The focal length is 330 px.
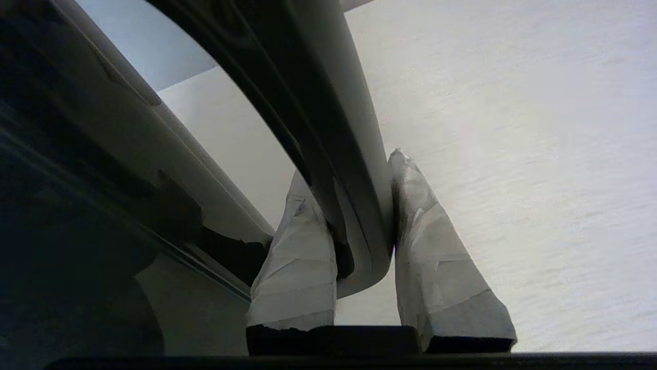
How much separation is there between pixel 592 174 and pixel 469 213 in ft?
0.339

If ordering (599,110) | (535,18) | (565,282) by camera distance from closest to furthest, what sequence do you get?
(565,282) < (599,110) < (535,18)

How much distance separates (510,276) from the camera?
233 millimetres

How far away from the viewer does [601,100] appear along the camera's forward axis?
0.300 meters

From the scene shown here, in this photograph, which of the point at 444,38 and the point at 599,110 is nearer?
the point at 599,110

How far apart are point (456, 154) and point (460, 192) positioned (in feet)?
0.134

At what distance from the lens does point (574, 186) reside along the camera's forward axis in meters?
0.261

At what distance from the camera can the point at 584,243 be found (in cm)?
23.6

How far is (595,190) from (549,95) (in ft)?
0.349

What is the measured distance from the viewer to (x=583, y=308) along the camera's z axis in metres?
0.215

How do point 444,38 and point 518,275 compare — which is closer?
point 518,275

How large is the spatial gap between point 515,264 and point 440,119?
15.1cm

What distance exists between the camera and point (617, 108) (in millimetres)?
292

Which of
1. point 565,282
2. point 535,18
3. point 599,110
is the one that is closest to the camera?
point 565,282

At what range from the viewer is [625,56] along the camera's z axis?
0.322m

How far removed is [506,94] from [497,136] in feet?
0.183

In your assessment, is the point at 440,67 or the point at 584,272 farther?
the point at 440,67

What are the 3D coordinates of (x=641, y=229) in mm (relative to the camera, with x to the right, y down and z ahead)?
(223, 31, 235)

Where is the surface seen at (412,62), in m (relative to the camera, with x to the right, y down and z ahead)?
(0.094, -0.139, 0.375)

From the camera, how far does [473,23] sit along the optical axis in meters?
0.392

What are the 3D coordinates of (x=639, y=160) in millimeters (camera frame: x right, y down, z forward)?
(247, -21, 263)

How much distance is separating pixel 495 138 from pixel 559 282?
0.434 ft

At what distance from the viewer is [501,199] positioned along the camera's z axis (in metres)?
0.266
